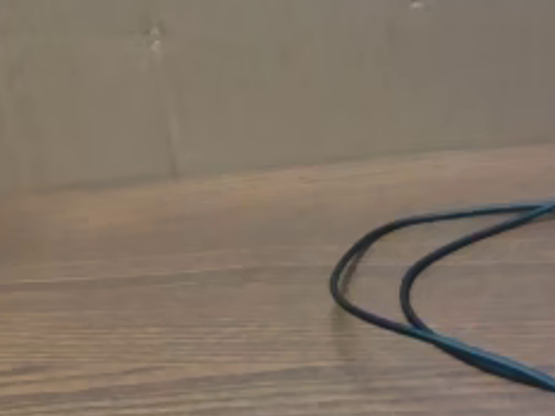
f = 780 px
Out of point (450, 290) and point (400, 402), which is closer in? point (400, 402)
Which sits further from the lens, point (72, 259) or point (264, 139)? point (264, 139)
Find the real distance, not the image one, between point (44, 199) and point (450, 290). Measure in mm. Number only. 352
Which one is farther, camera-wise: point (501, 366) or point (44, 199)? point (44, 199)
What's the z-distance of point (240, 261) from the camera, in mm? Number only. 517
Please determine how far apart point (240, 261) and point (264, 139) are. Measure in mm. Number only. 151
